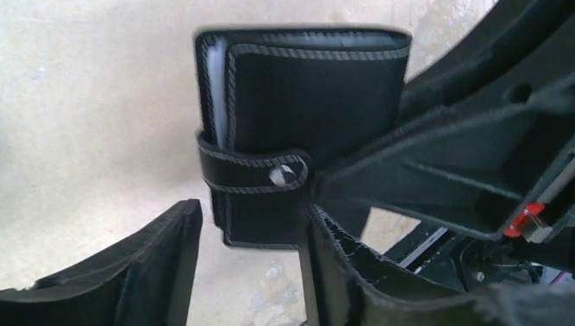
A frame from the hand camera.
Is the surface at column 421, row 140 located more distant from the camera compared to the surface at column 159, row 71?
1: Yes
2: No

2

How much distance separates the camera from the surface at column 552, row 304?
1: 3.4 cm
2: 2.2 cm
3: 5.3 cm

1

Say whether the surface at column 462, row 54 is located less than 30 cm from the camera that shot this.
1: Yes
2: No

1

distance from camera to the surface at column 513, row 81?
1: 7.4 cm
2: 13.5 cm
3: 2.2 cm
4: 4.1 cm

2

